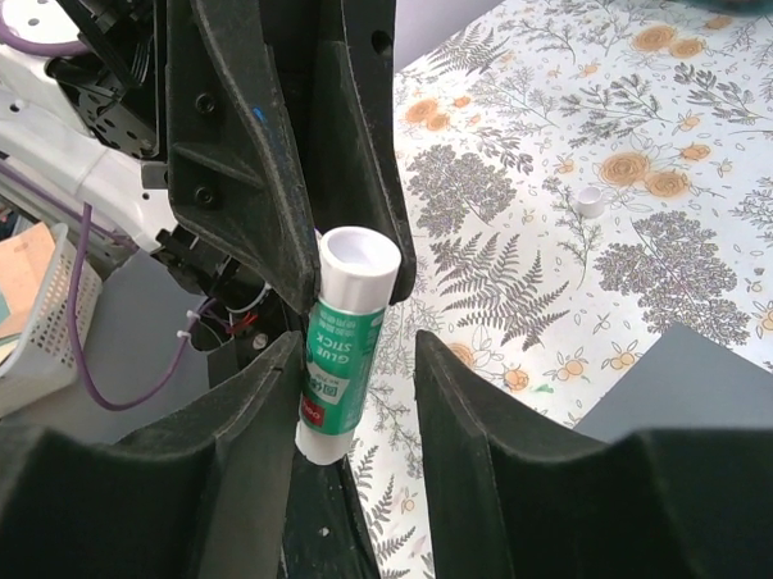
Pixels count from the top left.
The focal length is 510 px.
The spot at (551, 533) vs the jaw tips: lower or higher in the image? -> lower
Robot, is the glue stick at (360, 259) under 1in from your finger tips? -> no
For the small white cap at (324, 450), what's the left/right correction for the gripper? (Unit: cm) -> 1.0 to the left
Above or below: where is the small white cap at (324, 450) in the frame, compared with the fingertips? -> below
